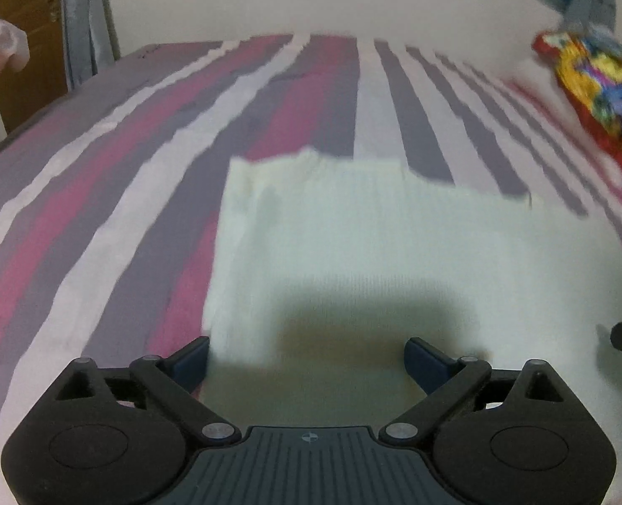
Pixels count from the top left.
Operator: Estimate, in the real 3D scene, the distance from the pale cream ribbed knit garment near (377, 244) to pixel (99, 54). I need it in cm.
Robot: 124.4 cm.
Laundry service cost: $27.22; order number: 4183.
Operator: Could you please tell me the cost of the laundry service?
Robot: $27.22
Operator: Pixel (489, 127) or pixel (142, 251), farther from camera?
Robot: Pixel (489, 127).
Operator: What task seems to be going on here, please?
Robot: Probably handling or folding a knitted cloth item
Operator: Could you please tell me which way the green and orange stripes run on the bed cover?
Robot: The stripes on the bed cover are actually grey, white and pink rather than green and orange, and they run roughly from the near side toward the far side.
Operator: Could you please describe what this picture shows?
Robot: A black two-fingered gripper is held over a pale knitted cloth item laid out on a striped bed, with a colourful patterned item near the wall at the upper right.
